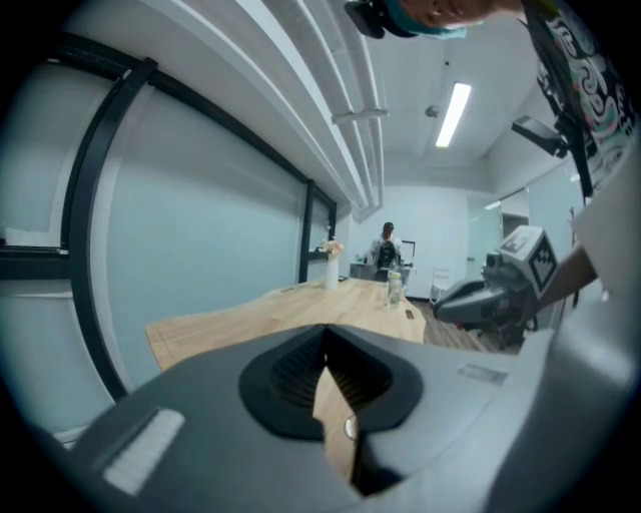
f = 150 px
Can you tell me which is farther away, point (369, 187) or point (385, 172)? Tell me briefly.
Point (385, 172), I'd say.
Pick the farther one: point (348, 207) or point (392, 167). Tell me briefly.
Point (392, 167) is further away.
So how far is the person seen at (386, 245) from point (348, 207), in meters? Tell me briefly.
About 0.94 m, straight-line.
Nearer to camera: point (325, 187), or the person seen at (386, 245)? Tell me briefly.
It's point (325, 187).
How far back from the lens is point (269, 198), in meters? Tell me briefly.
It's 1.24 m away.
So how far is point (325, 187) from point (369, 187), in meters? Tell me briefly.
Best guess: 0.89 m.
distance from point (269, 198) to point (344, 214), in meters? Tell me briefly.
Approximately 1.65 m.
